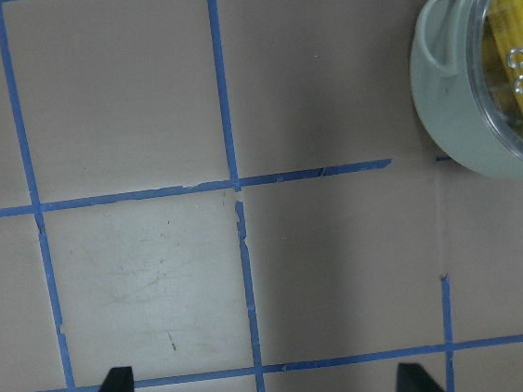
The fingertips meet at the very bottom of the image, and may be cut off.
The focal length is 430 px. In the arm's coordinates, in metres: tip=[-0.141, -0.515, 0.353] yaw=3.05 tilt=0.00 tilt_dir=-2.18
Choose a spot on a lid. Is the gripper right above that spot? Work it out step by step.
Lid: at (495, 42)
Going straight down, the gripper lands at: (240, 236)
Error right in the image ≈ 0.249 m
Error up in the image ≈ 0.196 m
Image right, in the arm's axes = (cos(yaw), sin(yaw)) = (cos(3.05), sin(3.05)) = (-0.996, 0.091)
Image up, in the arm's axes = (-sin(yaw), cos(yaw)) = (-0.091, -0.996)
Move = error right × image right + error up × image up = 0.249 × (-0.996, 0.091) + 0.196 × (-0.091, -0.996) = (-0.266, -0.173) m
Goal = tip + move = (-0.141, -0.515) + (-0.266, -0.173) = (-0.407, -0.688) m
Distance to move = √((-0.266)² + (-0.173)²) = 0.317 m
Lined up (within 0.02 m)? 0.317 ≥ 0.02, so no
